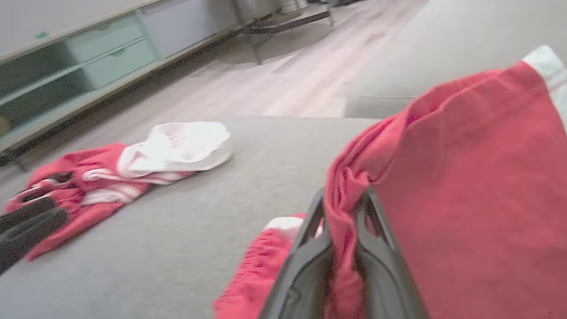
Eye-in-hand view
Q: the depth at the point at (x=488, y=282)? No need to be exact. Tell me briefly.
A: 12 cm or so.
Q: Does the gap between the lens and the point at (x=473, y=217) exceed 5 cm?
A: yes
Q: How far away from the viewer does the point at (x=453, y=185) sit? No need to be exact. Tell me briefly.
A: I'd estimate 12 cm.
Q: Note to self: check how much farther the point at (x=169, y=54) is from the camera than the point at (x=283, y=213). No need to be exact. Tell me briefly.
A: It's 208 cm deeper.
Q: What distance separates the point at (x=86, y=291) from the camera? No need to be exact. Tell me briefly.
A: Depth: 32 cm.
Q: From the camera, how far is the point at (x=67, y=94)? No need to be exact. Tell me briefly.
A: Around 214 cm.
